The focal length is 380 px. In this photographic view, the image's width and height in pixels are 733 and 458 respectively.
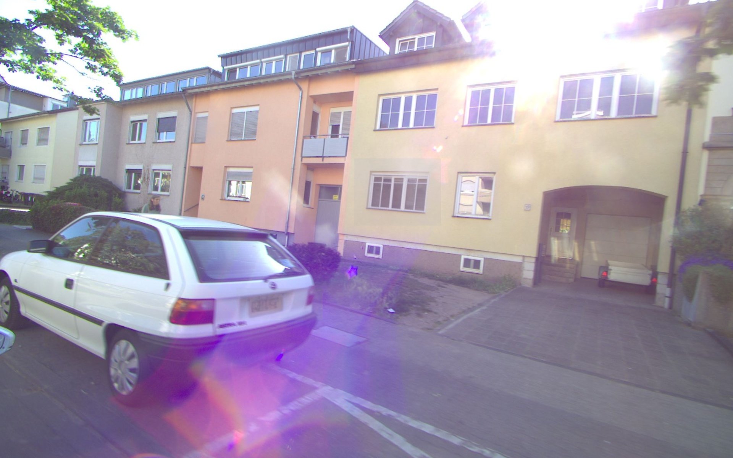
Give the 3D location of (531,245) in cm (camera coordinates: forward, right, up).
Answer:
(1196, 520, -19)

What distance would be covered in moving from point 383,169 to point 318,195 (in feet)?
15.1

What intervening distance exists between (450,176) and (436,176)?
0.53 metres

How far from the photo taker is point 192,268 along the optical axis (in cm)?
272

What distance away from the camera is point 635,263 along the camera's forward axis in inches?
603

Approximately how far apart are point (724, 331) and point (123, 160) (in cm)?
3034

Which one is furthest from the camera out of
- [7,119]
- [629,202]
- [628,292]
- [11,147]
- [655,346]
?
[7,119]

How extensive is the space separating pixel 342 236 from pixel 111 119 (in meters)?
20.0

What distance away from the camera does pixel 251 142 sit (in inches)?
743

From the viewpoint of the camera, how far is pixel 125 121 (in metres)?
25.5

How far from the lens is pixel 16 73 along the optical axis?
8366 mm

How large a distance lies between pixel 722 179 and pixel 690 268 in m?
3.46

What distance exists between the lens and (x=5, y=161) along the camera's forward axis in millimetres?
36758

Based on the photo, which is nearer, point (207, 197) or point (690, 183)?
point (690, 183)

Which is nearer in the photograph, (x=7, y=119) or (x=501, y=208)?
(x=501, y=208)

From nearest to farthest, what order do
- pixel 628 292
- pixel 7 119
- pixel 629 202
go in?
1. pixel 628 292
2. pixel 629 202
3. pixel 7 119

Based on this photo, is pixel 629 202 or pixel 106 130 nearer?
pixel 629 202

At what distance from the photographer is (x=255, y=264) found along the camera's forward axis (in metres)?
3.90

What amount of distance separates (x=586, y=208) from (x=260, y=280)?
16200mm

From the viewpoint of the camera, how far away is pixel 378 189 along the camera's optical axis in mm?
17294

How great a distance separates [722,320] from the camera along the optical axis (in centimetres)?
764

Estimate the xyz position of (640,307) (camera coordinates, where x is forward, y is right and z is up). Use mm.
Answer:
(9931, 7172, -1737)

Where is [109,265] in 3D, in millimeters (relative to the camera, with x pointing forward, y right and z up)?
(3357, -2307, -223)
